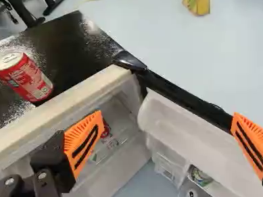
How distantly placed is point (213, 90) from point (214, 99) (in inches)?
3.46

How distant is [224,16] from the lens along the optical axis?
5.789 feet

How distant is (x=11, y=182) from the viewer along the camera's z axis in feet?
0.406

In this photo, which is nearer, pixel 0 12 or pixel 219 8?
pixel 219 8

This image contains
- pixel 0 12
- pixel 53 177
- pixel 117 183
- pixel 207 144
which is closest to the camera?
pixel 53 177

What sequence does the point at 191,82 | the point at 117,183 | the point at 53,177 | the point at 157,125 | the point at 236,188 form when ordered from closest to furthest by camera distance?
1. the point at 53,177
2. the point at 236,188
3. the point at 157,125
4. the point at 117,183
5. the point at 191,82

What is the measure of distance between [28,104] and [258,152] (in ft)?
1.440

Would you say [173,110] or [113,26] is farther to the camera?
[113,26]

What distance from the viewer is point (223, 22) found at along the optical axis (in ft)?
5.572

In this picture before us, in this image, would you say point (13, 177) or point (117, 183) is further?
point (117, 183)

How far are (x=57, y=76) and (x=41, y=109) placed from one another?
0.298 ft

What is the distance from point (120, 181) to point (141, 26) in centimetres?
162.3

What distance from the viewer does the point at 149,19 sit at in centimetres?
195.7

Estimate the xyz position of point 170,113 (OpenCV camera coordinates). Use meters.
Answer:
(0.104, 0.040, 0.431)

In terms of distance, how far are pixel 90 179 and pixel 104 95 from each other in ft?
2.052

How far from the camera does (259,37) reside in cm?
146.4

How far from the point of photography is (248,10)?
1.758 m

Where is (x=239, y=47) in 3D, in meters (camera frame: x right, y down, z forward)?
(1.105, -0.520, 1.435)

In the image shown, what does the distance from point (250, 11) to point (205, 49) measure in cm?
105.5

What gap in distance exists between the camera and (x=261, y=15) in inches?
65.16

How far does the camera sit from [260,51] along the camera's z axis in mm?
1354

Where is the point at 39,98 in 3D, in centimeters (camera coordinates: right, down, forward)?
(-18.8, -0.3, 39.0)

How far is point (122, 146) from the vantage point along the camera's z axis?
87.5 centimetres
